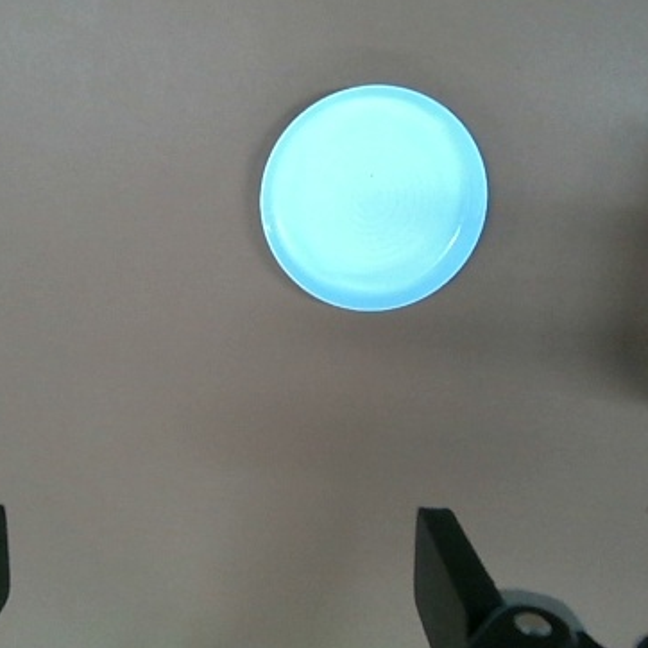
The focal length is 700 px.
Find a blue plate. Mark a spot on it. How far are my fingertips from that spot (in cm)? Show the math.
Where the fingertips would meet: at (210, 547), depth ≈ 16.4 cm
Blue plate: at (375, 187), depth ≈ 57.8 cm
Forward = object depth - fingertip depth = 57.8 - 16.4 = 41.4 cm
Right of the fingertips ≈ 11.1 cm
Down from the fingertips ≈ -14.4 cm
Distance = √(forward² + right² + down²) = √(41.4² + 11.1² + (-14.4)²) = 45.2 cm
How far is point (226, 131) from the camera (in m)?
0.578
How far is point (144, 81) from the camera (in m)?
0.572
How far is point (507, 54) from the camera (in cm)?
55.4
